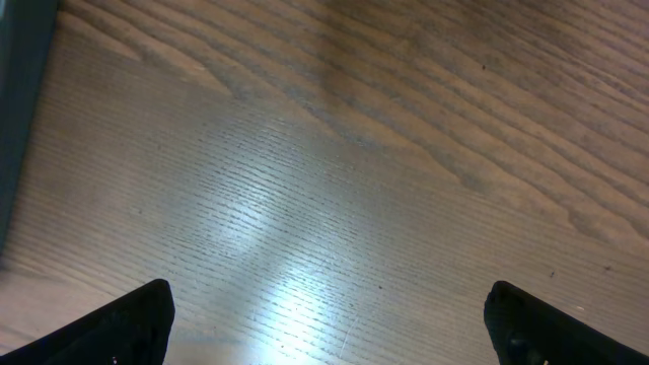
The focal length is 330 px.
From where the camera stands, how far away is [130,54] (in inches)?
8.08

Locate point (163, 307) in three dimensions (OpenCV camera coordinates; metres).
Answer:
(-0.048, 0.037, 0.097)

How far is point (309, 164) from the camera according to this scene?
22.2 cm

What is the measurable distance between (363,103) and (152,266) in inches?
7.71

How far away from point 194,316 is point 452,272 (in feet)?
0.664

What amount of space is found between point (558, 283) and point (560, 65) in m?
0.155

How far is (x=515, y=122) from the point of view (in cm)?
21.0

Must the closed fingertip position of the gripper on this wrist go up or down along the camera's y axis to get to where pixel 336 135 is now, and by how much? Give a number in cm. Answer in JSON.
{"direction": "up", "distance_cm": 6.5}

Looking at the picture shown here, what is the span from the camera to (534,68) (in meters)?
0.200

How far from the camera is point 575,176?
0.218 m

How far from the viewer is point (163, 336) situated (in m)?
0.097

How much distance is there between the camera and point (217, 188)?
22.8cm

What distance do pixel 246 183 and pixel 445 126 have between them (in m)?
0.137

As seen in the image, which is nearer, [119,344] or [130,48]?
[119,344]

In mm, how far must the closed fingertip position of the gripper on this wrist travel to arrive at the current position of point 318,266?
150

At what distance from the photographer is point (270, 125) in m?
0.215

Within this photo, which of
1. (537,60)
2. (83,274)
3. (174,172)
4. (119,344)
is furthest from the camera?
(83,274)

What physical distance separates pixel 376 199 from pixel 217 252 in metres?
0.123

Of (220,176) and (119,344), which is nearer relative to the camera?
(119,344)

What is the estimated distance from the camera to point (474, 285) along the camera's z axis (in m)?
0.244

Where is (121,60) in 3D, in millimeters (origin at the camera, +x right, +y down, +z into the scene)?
(-130, -78, 207)

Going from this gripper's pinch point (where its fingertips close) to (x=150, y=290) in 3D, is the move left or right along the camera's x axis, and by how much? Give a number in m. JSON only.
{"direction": "left", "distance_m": 0.048}

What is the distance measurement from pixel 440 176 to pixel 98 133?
9.15 inches

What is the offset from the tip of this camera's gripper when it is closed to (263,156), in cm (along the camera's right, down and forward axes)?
(-4.2, -5.2, 12.6)

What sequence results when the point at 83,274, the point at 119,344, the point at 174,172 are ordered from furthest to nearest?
the point at 83,274 > the point at 174,172 > the point at 119,344

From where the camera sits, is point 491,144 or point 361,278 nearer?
point 491,144

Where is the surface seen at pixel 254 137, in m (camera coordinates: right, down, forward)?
(-0.048, -0.030, 0.218)
